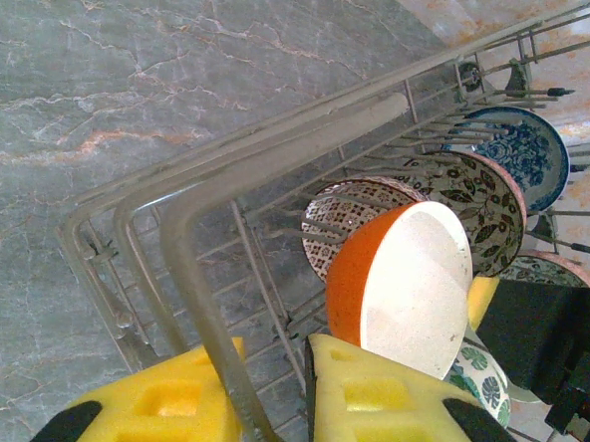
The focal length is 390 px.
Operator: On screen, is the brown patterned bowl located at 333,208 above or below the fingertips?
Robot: above
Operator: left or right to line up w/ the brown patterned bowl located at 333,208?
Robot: right
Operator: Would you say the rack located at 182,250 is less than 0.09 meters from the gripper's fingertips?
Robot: yep
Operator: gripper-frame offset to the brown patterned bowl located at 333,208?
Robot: 0.040 meters right / 0.059 meters down / 0.208 meters forward
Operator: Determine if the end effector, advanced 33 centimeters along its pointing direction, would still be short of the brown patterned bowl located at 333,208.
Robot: nope
